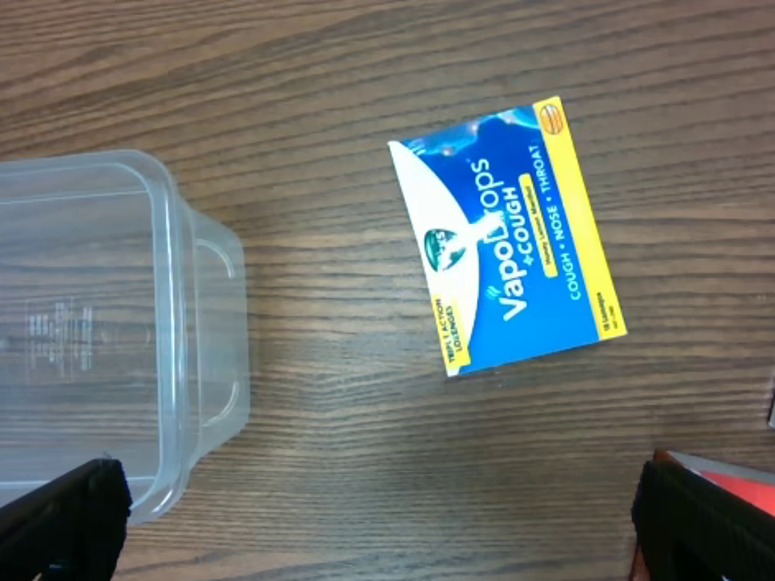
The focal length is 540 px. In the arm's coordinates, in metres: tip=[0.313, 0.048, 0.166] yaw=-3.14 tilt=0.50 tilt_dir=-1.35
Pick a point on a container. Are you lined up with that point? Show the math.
Container: pixel (51, 298)
Where the gripper would land: (416, 383)
Offset right in the image ≈ -0.206 m
Offset up in the image ≈ 0.042 m
Image right, in the arm's axes = (cos(yaw), sin(yaw)) = (cos(-3.14), sin(-3.14)) = (-1.000, -0.002)
Image up, in the arm's axes = (-sin(yaw), cos(yaw)) = (0.002, -1.000)
Move = offset right × image right + offset up × image up = -0.206 × (-1.000, -0.002) + 0.042 × (0.002, -1.000) = (0.206, -0.042) m
Goal = tip + move = (0.313, 0.048) + (0.206, -0.042) = (0.519, 0.006) m
Length of the move = √(0.206² + (-0.042)²) = 0.210 m
Lined up (within 0.02 m)? 0.210 ≥ 0.02, so no
